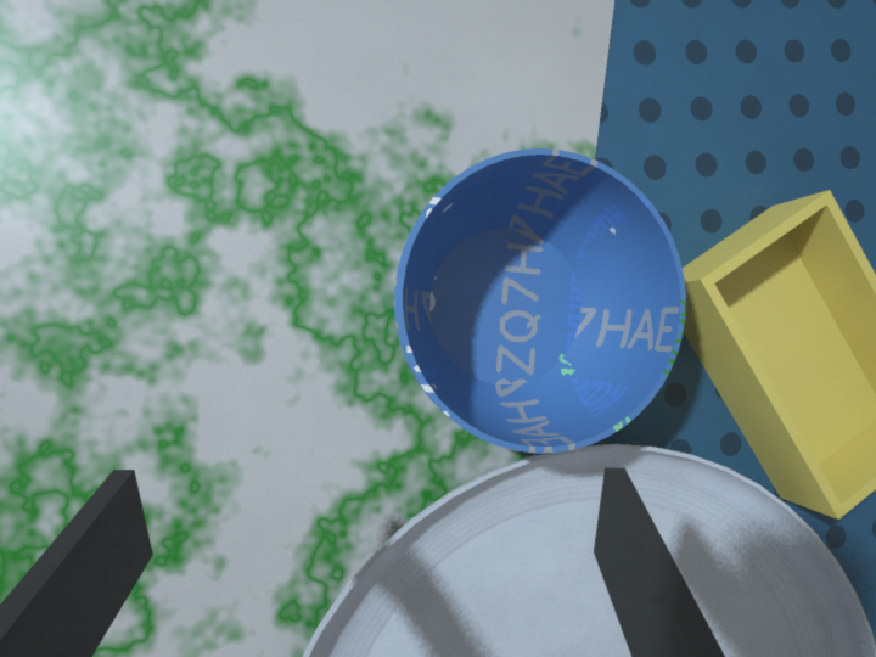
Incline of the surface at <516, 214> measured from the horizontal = 52°
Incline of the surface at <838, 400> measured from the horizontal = 0°
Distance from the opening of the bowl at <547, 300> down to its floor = 37 mm
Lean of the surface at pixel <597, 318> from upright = 36°
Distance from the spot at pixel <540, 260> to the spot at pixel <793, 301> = 99 mm
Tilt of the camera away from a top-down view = 10°
